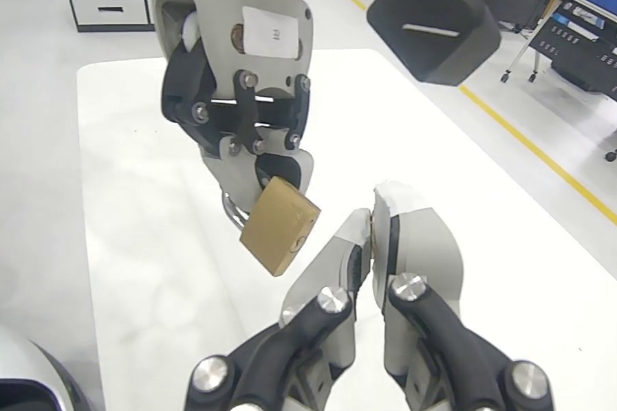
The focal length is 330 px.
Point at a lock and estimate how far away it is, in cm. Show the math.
Pixel: (283, 219)
Edge pixels: (252, 209), (303, 244)
Apparent span = sqrt((303 - 252)^2 + (244 - 209)^2) = 62 px
Real span: about 3.5 cm
Depth = focal length * real span / apparent span = 330 * 3.5 / 62 = 18.6 cm
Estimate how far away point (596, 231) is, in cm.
167.5
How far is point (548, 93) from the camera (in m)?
2.851
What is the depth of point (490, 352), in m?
0.077
